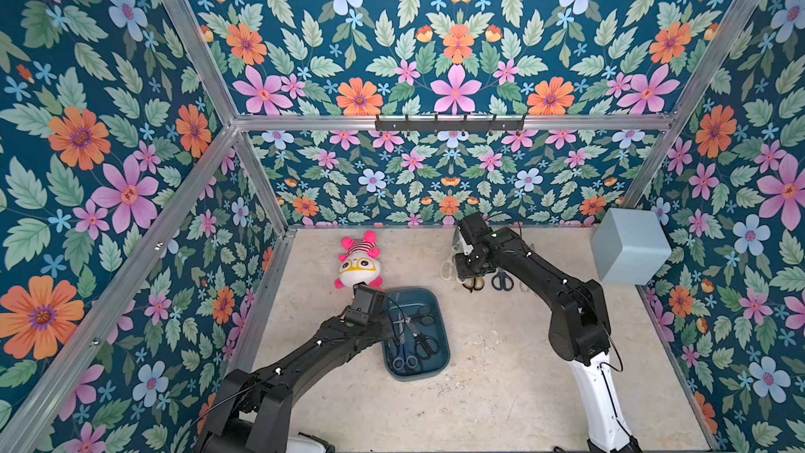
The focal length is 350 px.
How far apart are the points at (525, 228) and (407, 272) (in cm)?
46.2
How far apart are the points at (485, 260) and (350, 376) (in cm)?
46.3
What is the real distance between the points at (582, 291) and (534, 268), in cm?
9.4
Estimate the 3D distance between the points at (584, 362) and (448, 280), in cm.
45.1
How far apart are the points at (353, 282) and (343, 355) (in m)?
0.429
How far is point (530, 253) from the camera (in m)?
0.689
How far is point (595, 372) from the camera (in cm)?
62.0
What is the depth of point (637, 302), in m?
1.043
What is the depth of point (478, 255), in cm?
77.4
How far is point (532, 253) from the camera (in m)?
0.692
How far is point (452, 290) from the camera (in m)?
1.079
